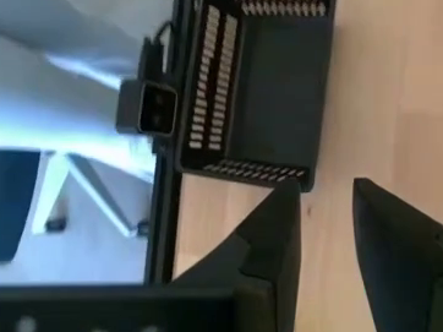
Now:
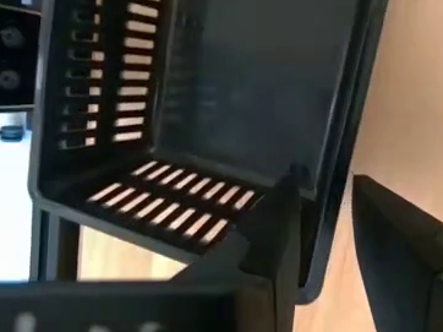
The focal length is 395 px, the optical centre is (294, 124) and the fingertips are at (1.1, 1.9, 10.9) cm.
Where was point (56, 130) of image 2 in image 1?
[188, 137]
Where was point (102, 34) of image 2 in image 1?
[205, 93]
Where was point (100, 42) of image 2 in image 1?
[205, 96]
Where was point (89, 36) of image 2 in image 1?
[200, 93]
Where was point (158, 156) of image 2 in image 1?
[227, 157]
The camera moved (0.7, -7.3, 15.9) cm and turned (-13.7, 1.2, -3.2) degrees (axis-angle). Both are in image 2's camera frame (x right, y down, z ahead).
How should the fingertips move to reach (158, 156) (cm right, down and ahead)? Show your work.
In image 1: (227, 157)
Lens distortion: small
Corrected for the turn = (227, 157) rotated by (13.7, -1.2, 3.2) degrees = (219, 58)
Parallax in y = 58 − 156 = -98 px
Pixels from centre = 58 − 124 = -66 px
Depth = (focal length × move down − pixels from centre × move ahead) ÷ parallax = (395 × (-7.3) − (-66) × 15.9) ÷ (-98) = (-2883.5 − (-1049.4)) ÷ (-98) = -1834.1 ÷ (-98) = 18.7 cm
Right of the camera = (x − centre x) × depth ÷ focal length = (158 − 294) × 18.7 ÷ 395 = -6.4 cm
Down from the camera = (y − centre y) × depth ÷ focal length = (156 − 124) × 18.7 ÷ 395 = 1.5 cm
Offset = (right, down, depth) − fingertips = (-6.4, 1.5, 18.7) − (1.1, 1.9, 10.9) = (-7.5, -0.4, 7.8) cm
Between the fingers? no
